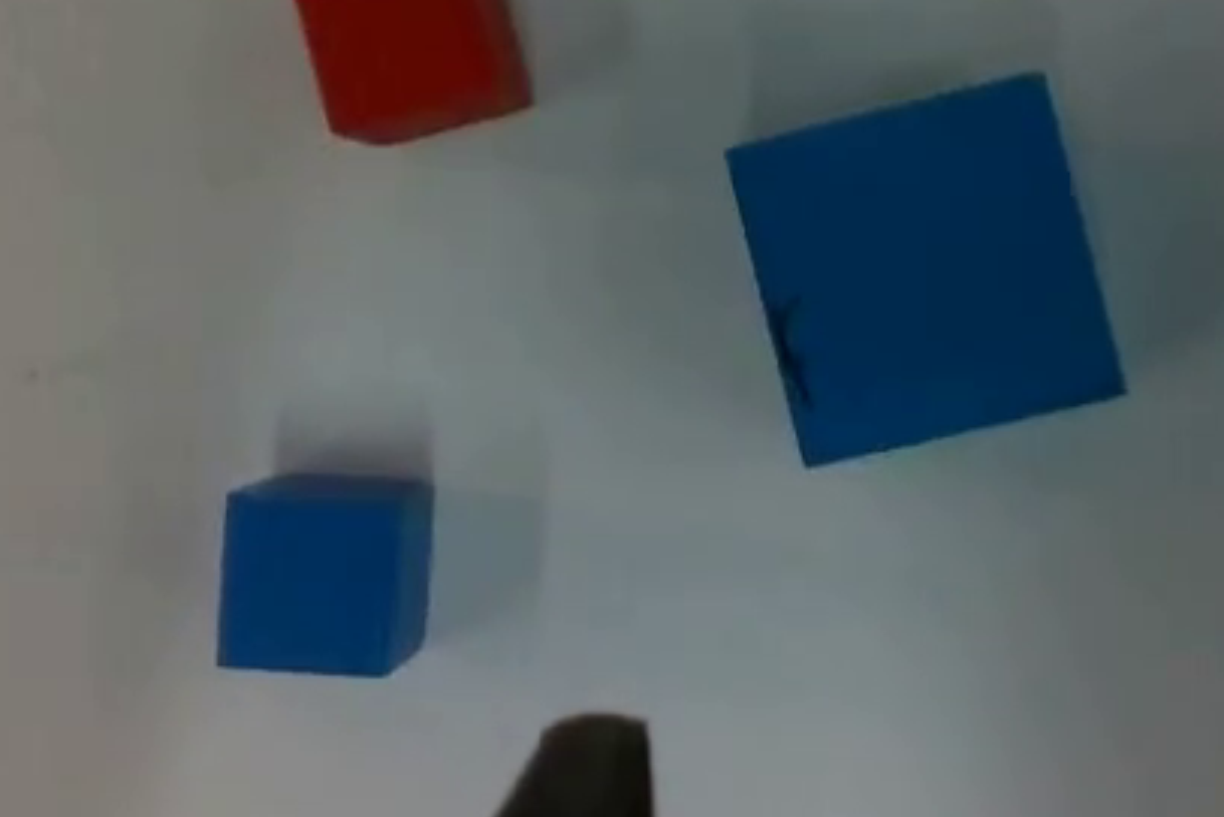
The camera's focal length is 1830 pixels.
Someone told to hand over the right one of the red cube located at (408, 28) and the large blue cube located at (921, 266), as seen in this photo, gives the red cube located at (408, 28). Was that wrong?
Yes
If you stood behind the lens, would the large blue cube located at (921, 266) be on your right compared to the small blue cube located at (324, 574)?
Yes
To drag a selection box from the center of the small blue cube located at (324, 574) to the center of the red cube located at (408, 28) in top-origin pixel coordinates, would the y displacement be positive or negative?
Negative
